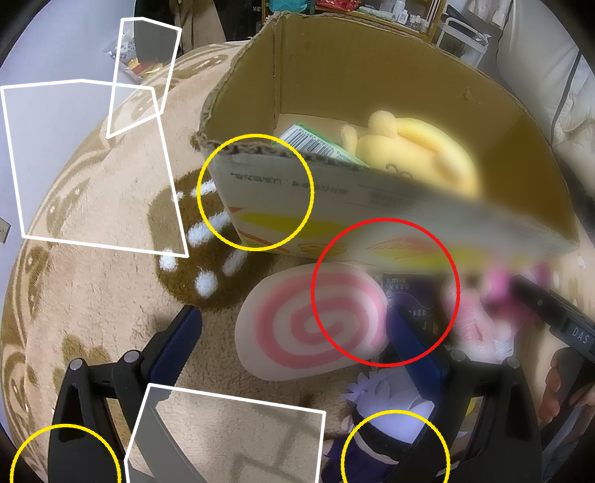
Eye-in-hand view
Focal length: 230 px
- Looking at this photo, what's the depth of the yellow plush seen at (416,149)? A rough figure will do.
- 5 in.
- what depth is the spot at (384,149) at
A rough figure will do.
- 5 in.
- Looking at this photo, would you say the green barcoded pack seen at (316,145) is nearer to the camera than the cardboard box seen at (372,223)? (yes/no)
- No.
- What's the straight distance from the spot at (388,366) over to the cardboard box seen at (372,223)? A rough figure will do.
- 4 in.
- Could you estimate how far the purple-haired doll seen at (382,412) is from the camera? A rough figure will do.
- 4 in.
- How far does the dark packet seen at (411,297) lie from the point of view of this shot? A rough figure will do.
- 5 in.
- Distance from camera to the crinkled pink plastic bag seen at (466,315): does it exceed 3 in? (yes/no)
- Yes.
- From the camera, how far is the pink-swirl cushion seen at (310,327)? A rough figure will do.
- 4 in.
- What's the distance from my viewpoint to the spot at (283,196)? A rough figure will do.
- 3 in.
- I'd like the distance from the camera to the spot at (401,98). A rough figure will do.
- 6 in.
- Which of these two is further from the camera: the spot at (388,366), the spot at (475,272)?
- The spot at (475,272).
